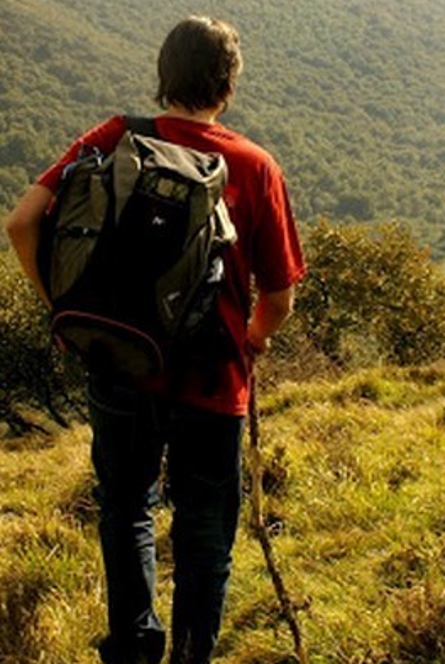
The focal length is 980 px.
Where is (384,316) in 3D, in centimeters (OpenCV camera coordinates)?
(524, -56, 3229)

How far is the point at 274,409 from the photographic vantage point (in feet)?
31.2

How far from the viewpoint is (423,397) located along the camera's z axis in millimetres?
9805

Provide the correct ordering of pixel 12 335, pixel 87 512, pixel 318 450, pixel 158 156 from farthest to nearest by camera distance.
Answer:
pixel 12 335
pixel 318 450
pixel 87 512
pixel 158 156

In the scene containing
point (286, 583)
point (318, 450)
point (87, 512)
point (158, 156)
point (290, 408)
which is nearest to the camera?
point (158, 156)

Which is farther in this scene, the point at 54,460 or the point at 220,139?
the point at 54,460

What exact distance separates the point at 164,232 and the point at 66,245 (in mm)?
341

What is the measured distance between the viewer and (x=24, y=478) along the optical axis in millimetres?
7437

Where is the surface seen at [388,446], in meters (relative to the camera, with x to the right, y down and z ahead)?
(1.20, 0.80, 7.39)

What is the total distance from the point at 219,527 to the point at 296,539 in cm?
213

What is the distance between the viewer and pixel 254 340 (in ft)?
12.1

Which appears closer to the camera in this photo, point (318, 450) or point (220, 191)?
point (220, 191)

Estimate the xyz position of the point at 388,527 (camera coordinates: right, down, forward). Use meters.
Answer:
(0.89, 1.03, 5.60)

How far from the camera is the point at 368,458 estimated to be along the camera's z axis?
706cm

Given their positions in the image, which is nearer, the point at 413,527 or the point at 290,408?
the point at 413,527

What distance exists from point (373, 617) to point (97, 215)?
2.19 meters

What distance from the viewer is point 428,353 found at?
1244 inches

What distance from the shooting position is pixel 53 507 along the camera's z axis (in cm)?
612

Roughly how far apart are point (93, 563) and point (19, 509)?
1735mm

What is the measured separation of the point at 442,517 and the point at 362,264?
91.4 feet

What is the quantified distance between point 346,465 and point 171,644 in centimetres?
330

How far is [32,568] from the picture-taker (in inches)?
181

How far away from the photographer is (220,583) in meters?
3.68
